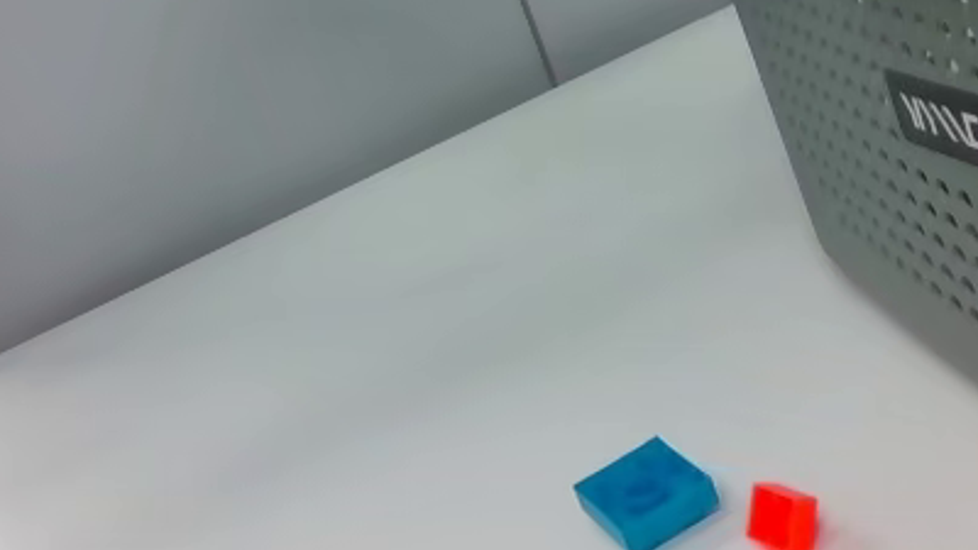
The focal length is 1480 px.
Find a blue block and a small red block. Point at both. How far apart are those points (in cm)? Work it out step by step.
Blue block: pixel (651, 492), depth ≈ 45.2 cm
Small red block: pixel (783, 521), depth ≈ 41.7 cm
Offset in the image plane ≈ 3.1 cm
Depth offset = 45.2 - 41.7 = 3.5 cm
Straight-line distance = √(offset in the image plane² + depth offset²) = √(3.1² + 3.5²) = 4.7 cm
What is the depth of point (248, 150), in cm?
81.9
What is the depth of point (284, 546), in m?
0.519
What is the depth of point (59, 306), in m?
0.807
